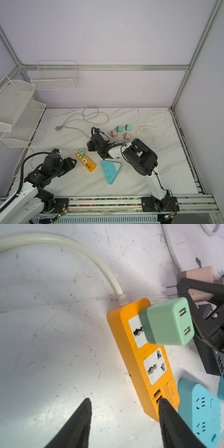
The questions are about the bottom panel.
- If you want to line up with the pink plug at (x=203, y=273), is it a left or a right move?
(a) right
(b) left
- a
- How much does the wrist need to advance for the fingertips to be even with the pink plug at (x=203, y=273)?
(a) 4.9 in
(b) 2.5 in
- a
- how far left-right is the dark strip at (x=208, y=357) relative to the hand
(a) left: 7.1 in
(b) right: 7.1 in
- b
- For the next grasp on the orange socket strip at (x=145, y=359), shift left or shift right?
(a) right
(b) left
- a
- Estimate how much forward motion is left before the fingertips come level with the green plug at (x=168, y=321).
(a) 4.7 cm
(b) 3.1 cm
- a
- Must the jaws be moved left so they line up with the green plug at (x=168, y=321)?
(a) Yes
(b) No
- b
